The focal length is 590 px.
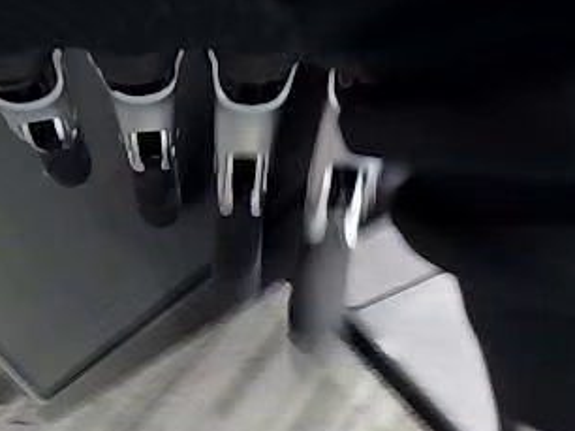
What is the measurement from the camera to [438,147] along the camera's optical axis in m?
0.06

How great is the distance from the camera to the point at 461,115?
0.191 feet

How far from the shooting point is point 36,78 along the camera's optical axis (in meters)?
0.13

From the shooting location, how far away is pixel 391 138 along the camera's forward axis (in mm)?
67

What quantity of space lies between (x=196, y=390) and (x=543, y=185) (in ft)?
2.34

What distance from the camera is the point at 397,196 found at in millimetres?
78

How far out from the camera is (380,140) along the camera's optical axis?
0.227ft

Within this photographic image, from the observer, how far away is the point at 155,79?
158 millimetres

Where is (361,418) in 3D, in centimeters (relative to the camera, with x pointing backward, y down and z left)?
(-87.8, 30.8, -11.2)

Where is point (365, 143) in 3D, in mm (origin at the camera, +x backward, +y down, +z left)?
(-73, -8, -9)

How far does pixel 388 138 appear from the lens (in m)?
0.07

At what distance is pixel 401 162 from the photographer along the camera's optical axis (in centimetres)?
6.9

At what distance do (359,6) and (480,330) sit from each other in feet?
0.15

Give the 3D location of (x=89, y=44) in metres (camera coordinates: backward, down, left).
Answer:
(-0.085, -0.024, 0.028)
